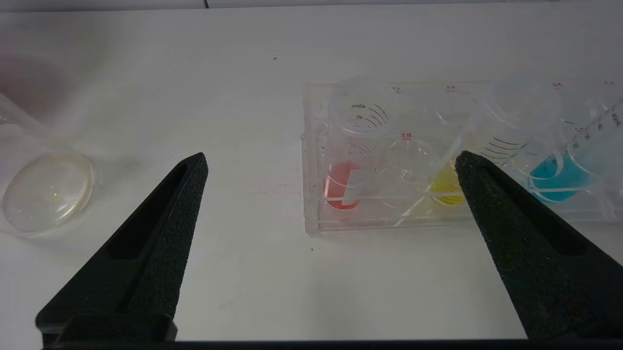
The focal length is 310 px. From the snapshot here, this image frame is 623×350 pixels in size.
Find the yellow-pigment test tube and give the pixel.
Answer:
[486, 155]

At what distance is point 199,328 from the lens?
8.33 inches

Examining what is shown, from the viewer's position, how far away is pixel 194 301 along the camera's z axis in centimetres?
21.9

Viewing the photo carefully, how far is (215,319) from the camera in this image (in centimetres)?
21.4

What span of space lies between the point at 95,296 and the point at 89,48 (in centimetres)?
35.2

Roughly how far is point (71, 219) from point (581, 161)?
1.183ft

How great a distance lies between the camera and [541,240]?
7.7 cm

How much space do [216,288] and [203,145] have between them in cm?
12.1

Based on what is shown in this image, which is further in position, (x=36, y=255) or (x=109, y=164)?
(x=109, y=164)

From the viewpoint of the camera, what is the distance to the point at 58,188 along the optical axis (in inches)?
9.91

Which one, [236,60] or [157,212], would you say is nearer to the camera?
[157,212]

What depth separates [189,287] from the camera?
0.733ft

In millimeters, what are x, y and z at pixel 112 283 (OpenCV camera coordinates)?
(-42, 24, 66)

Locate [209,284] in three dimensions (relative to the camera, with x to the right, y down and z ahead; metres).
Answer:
(-0.071, 0.080, 0.224)

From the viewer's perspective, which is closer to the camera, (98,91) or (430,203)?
(430,203)

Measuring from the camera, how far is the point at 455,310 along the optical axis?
0.716ft

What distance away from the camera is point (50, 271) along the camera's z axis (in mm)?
227

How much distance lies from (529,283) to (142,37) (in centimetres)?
38.2
